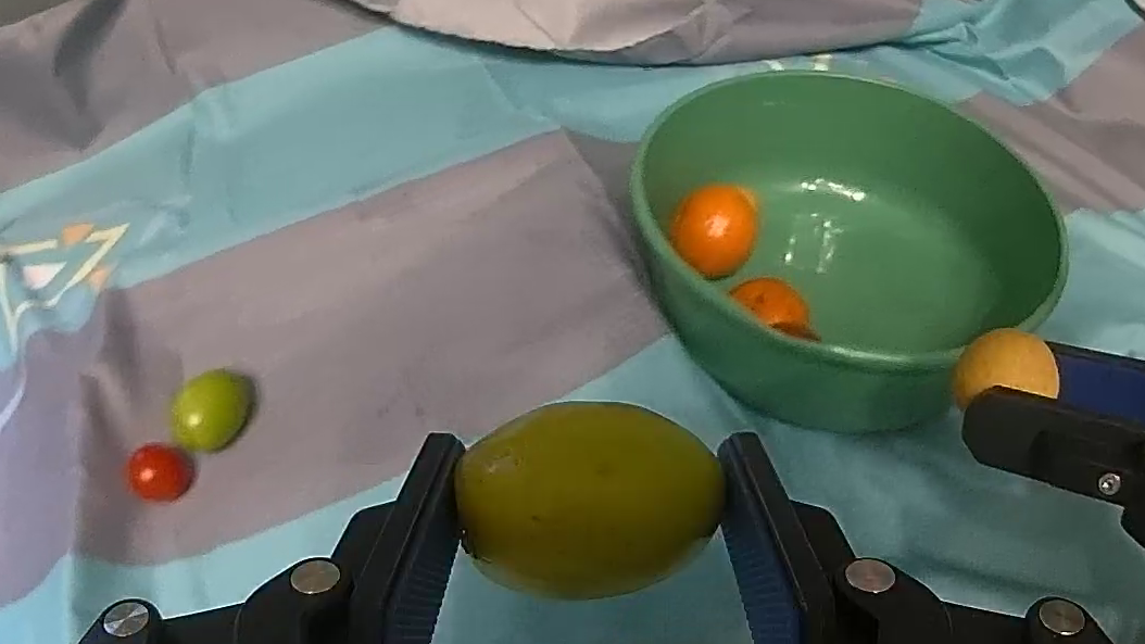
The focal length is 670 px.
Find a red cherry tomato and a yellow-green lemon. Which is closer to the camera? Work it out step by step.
Red cherry tomato: at (156, 471), depth ~ 24.0 cm
Yellow-green lemon: at (590, 499), depth ~ 9.6 cm
Compare the depths: 9.6 < 24.0
Closer: yellow-green lemon
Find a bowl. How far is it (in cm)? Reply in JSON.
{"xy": [1026, 205], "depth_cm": 28.1}
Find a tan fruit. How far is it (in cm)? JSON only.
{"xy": [1004, 367], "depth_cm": 13.3}
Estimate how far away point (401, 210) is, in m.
0.351
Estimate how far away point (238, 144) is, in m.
0.451
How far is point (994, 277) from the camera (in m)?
0.306
